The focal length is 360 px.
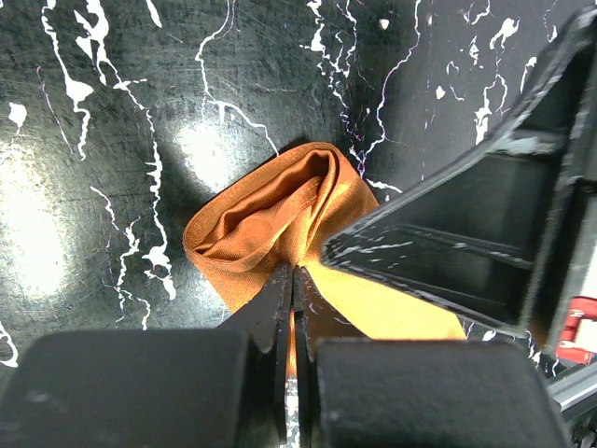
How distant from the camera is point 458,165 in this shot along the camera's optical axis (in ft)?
0.408

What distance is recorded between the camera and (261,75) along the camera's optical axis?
0.504 feet

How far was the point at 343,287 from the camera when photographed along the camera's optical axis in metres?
0.176

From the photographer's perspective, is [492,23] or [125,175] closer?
[125,175]

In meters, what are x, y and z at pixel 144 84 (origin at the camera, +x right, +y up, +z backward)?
(-0.059, 0.054, -0.137)

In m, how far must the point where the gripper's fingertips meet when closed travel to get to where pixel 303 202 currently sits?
0.032

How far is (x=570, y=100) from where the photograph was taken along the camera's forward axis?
0.106m

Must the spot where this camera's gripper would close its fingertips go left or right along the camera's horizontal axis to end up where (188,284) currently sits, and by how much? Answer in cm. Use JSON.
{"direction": "left", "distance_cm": 4.9}

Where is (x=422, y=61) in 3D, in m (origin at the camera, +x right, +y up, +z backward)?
(0.062, 0.085, -0.184)

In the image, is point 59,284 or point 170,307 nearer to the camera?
point 59,284

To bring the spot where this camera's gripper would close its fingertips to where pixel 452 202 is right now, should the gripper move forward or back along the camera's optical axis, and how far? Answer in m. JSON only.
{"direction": "back", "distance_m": 0.019}

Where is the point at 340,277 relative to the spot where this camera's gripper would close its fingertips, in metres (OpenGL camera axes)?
(0.021, -0.005, -0.024)

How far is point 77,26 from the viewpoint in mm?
124

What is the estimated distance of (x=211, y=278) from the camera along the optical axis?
0.159 meters

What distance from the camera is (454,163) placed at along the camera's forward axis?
0.127 metres

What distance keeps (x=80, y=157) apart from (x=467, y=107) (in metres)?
0.195

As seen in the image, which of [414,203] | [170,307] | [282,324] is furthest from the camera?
[170,307]

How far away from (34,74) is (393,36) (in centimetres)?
15.0

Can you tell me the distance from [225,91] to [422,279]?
11.0 cm

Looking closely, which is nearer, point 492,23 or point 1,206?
point 1,206

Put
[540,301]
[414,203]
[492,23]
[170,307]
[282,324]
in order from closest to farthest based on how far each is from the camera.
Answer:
[282,324], [540,301], [414,203], [170,307], [492,23]

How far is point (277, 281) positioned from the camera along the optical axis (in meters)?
0.123

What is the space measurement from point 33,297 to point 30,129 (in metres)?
0.065

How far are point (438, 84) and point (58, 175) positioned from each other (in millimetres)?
183

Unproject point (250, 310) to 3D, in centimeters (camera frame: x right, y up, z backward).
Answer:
(-1.3, -2.2, -9.5)

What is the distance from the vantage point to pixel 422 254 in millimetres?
138

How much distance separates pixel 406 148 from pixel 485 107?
60 millimetres
